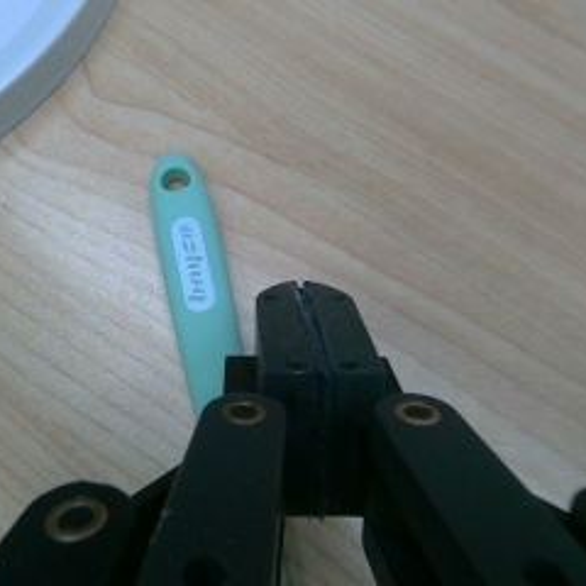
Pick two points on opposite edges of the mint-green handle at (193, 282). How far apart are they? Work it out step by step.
True span ≈ 1.5 cm
Endpoints: (166, 288), (228, 275)
Span in pixels = sqrt((228 - 166)^2 + (288 - 275)^2) = 63 px
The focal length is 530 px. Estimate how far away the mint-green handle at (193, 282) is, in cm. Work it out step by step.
Depth = focal length * true span / span in pixels = 530 * 1.5 / 63 = 12.6 cm
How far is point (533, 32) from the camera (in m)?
0.16
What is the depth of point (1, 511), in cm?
11.0
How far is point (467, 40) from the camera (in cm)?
15.6
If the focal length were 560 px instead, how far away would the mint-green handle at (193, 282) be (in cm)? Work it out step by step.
Depth = focal length * true span / span in pixels = 560 * 1.5 / 63 = 13.3 cm
